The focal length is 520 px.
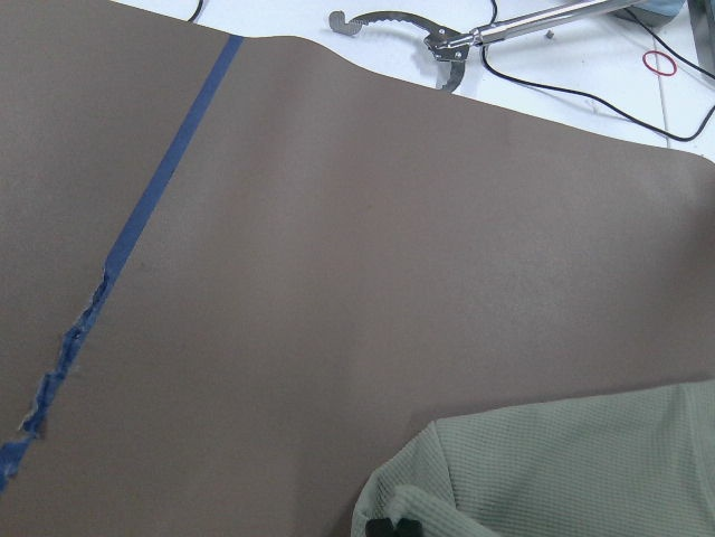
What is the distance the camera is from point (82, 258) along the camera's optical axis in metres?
0.268

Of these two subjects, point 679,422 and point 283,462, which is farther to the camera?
point 679,422

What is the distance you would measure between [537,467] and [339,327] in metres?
0.118

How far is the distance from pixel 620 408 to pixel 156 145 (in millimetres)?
298

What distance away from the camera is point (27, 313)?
25.0cm

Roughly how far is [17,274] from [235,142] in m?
0.139

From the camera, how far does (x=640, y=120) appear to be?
555 millimetres

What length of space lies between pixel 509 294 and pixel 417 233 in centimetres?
6.4

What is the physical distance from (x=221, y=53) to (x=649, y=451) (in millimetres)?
354

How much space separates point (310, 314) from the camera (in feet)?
0.890

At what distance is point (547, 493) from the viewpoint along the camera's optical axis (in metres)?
0.244

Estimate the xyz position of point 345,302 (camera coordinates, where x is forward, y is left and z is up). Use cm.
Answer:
(27.8, 0.7, -1.7)

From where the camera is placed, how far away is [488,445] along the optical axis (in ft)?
0.823

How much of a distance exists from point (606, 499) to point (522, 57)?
481mm

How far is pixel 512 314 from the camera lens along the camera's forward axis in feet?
0.950

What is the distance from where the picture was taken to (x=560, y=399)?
0.268m

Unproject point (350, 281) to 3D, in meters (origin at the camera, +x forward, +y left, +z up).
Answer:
(0.285, 0.004, -0.005)

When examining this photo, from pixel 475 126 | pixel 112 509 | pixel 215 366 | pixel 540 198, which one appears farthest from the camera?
pixel 475 126

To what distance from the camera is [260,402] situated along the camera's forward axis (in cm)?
24.5

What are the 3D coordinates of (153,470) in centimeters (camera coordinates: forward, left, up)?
(22.4, 8.8, -8.6)

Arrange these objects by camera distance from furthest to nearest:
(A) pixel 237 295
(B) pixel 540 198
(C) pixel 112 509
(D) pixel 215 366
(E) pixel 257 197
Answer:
(B) pixel 540 198 → (E) pixel 257 197 → (A) pixel 237 295 → (D) pixel 215 366 → (C) pixel 112 509

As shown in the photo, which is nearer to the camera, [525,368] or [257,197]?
[525,368]

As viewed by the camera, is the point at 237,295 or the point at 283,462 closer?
the point at 283,462
